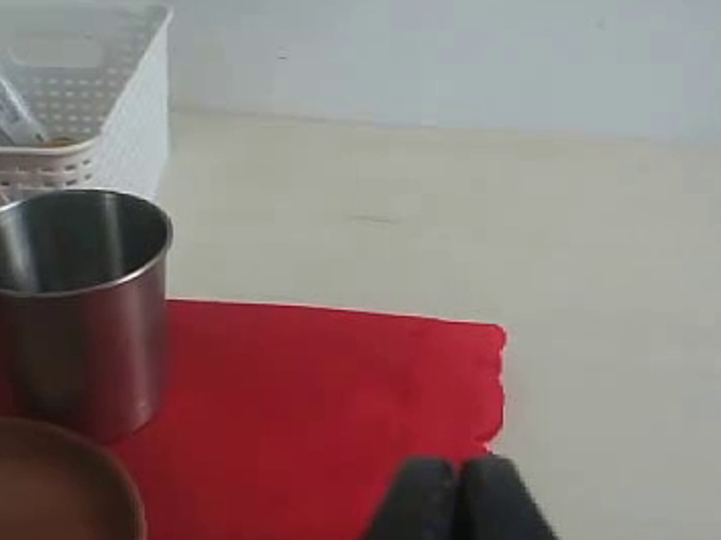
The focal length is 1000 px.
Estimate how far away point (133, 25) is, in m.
0.612
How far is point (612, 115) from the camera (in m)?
0.685
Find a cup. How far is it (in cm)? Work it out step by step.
Pixel: (62, 265)
Opposite edges: (57, 423), (64, 191)
Size in the image = √((64 − 57)² + (423 − 191)²) = 232 px
Actual size ≈ 9.3 cm
Depth = focal length × actual size / size in the image = 1000 × 9.3 / 232 = 40.1 cm
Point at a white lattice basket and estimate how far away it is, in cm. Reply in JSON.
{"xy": [84, 62], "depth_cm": 62.3}
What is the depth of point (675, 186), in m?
0.633
